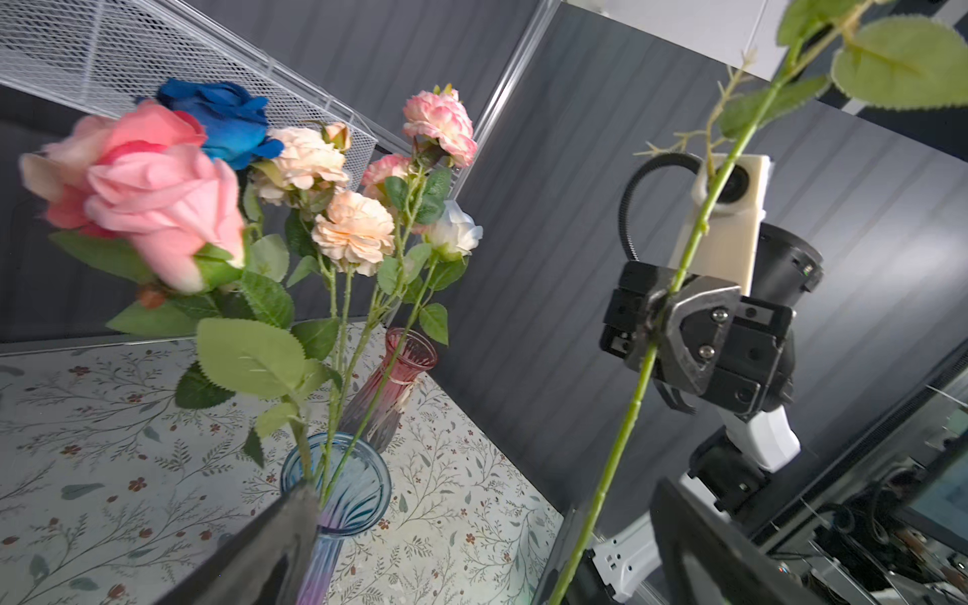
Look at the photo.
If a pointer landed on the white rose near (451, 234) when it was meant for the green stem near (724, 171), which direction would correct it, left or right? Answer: right
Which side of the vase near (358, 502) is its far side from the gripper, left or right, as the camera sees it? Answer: left
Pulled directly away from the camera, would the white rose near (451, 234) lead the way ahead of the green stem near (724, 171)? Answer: yes
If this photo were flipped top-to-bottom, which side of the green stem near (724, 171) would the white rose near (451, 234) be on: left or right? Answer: left
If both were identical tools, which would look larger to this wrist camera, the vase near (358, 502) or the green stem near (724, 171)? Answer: the green stem
